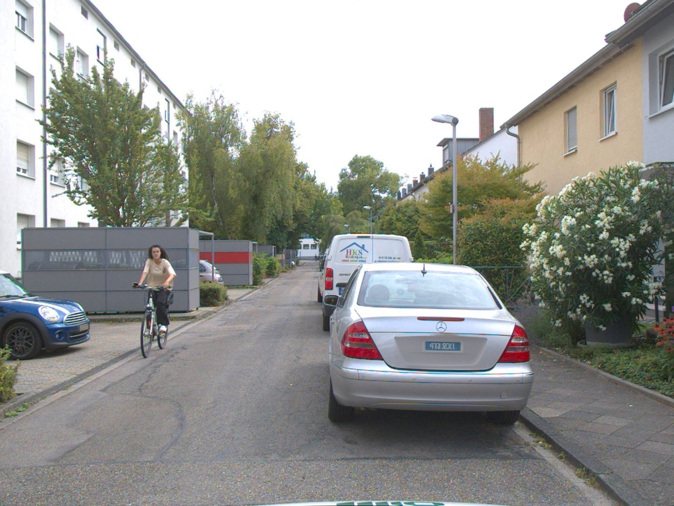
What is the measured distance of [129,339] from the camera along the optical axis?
45.3 ft

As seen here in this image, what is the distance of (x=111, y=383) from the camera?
8.93 meters

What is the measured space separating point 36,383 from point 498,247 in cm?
998

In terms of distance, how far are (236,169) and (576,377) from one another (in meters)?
41.1

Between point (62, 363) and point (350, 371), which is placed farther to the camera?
point (62, 363)

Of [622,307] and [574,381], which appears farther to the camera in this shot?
[622,307]

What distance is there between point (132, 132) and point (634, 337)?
1795cm

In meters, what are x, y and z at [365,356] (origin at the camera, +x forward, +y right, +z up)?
(5.44, 0.23, -0.79)

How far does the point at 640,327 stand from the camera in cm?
1133

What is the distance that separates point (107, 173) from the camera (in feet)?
69.1

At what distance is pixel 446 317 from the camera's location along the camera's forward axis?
5455 millimetres

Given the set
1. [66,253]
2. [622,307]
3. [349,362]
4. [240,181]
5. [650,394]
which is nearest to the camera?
[349,362]

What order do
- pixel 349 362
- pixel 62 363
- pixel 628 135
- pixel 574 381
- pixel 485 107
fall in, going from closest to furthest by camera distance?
pixel 349 362 → pixel 574 381 → pixel 62 363 → pixel 628 135 → pixel 485 107

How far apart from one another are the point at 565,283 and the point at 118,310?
1332 cm

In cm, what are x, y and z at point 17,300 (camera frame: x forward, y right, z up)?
(1190, -551, -78)

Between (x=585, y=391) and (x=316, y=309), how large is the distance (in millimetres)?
12704

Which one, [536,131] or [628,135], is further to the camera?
[536,131]

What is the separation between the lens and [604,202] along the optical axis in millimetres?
9965

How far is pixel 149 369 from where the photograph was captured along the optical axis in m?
9.77

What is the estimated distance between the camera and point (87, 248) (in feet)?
62.0

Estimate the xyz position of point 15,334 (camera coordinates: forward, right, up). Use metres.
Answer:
(11.33, -5.28, -1.27)

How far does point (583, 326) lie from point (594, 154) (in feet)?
26.8

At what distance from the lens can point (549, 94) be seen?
19540mm
